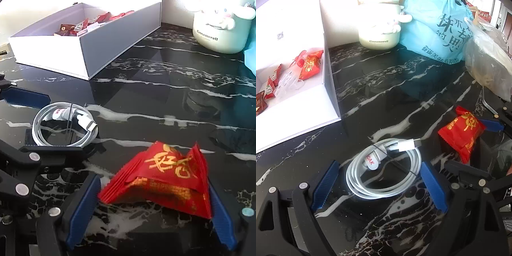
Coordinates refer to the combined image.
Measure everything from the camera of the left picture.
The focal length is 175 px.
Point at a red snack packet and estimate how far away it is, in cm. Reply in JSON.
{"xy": [163, 177], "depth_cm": 9.2}
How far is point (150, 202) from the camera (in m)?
0.116
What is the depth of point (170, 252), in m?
0.094
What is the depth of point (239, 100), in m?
0.184
